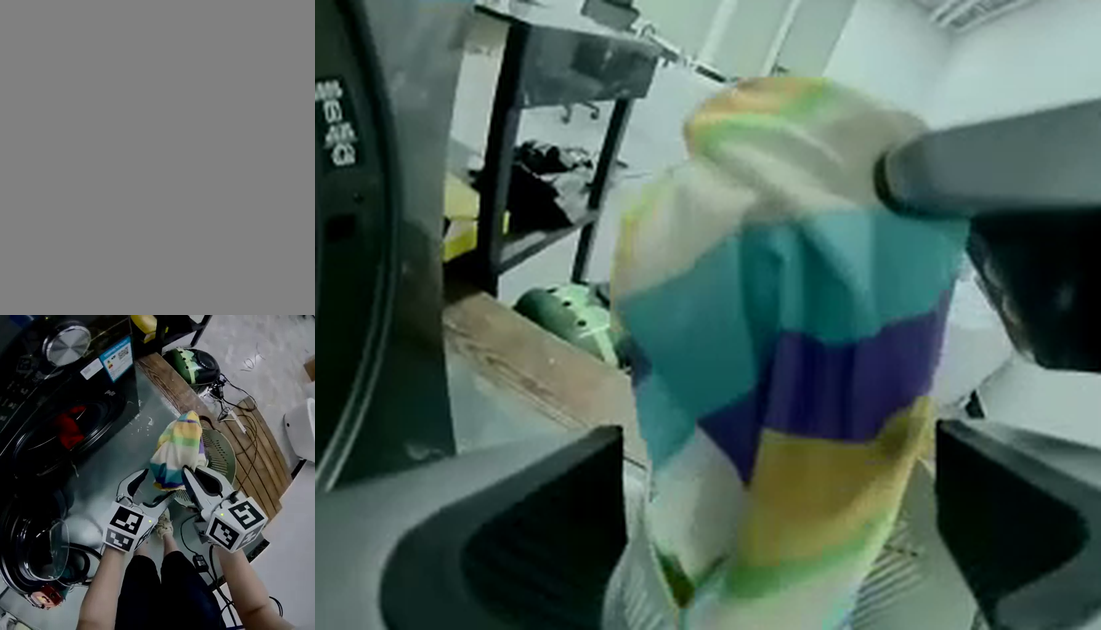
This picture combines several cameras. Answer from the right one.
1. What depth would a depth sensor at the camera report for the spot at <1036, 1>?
1811 mm
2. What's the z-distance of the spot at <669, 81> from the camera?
2829 mm
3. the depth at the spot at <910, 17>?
3558 mm
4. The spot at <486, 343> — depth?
736 mm
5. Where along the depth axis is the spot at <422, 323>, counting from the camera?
318 mm
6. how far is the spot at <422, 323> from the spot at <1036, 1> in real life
3918 mm
